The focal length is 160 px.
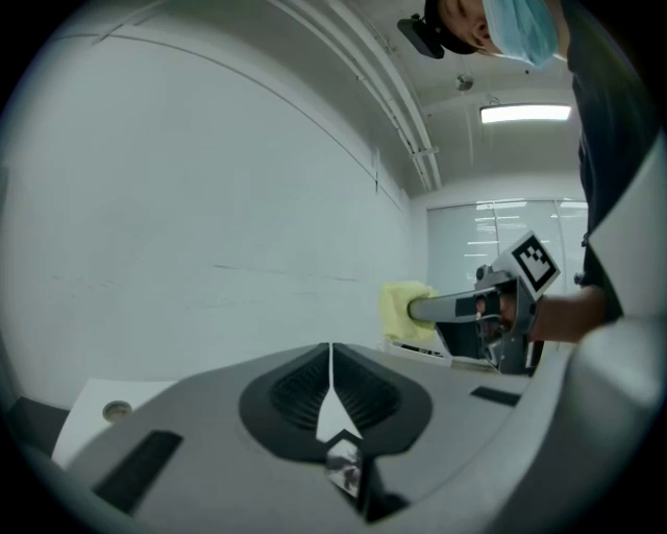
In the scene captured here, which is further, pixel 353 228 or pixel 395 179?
pixel 395 179

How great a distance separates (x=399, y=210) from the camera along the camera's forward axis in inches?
87.16

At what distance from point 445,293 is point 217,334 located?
284.8 centimetres

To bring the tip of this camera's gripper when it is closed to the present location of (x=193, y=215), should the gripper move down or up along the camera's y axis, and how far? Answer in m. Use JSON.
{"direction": "up", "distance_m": 0.251}

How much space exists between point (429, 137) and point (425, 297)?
10.492 feet

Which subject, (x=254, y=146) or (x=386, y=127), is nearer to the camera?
(x=254, y=146)

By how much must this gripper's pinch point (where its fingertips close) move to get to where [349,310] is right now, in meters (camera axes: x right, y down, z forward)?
(0.116, 0.286, 1.095)

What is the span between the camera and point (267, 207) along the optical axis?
70.9cm

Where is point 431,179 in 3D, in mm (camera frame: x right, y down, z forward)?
(1835, -1635, 2442)

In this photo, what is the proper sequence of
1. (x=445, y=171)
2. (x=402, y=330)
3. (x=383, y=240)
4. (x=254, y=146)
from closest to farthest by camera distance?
(x=402, y=330), (x=254, y=146), (x=383, y=240), (x=445, y=171)

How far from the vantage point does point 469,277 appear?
202.0 centimetres

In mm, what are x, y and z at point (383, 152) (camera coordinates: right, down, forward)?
(717, -1670, 1943)

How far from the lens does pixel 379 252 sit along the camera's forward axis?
5.312 ft

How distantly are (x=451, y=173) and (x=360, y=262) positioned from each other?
2784mm

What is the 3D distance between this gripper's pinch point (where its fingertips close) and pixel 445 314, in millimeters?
114

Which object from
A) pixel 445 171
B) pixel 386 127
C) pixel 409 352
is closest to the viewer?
pixel 409 352

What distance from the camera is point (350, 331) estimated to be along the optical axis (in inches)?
47.83

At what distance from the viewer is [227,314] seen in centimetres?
56.7

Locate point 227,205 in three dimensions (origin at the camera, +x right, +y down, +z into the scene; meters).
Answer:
(-0.449, -0.259, 0.568)

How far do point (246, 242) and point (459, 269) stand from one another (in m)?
2.83

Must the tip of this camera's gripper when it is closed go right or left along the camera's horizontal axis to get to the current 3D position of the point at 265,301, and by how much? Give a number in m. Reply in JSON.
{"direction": "left", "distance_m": 0.331}

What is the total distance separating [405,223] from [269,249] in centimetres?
235.2

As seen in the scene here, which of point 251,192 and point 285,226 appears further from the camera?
point 285,226

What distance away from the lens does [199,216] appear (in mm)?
486

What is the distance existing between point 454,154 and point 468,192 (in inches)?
36.06

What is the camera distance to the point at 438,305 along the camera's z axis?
0.493 ft

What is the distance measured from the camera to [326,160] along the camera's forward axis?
1.03 metres
